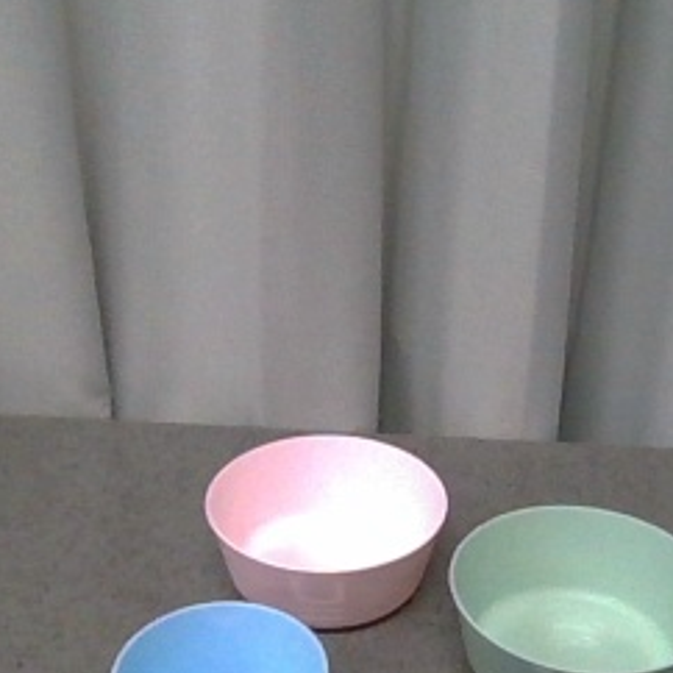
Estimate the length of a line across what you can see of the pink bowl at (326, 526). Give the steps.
Physical span ≈ 12.0 cm
Edges: (215, 478), (427, 569)
Apparent span = √((427 − 215)² + (569 − 478)²) = 231 px
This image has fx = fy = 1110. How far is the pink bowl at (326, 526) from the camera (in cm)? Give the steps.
Distance from the camera = focal length × physical span ÷ apparent span = 1110 × 12.0 ÷ 231 = 57.7 cm
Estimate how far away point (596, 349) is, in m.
0.694
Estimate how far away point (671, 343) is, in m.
0.677
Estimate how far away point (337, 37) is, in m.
0.575
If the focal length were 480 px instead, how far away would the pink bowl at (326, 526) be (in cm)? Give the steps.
Distance from the camera = focal length × physical span ÷ apparent span = 480 × 12.0 ÷ 231 = 24.9 cm
